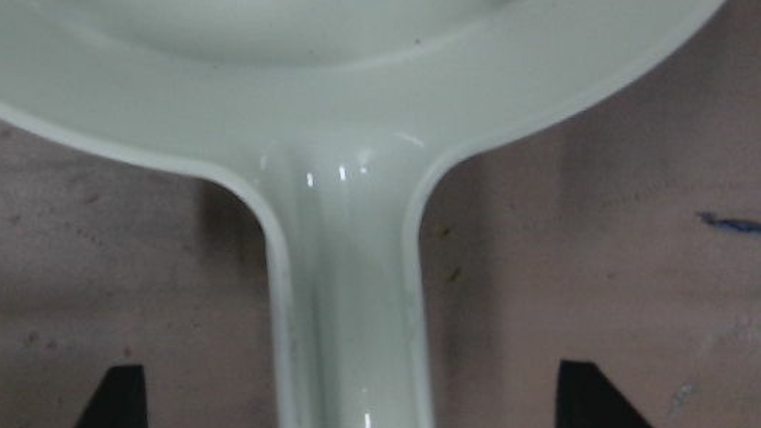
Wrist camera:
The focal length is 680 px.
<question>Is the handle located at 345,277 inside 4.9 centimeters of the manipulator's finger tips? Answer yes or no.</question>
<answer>yes</answer>
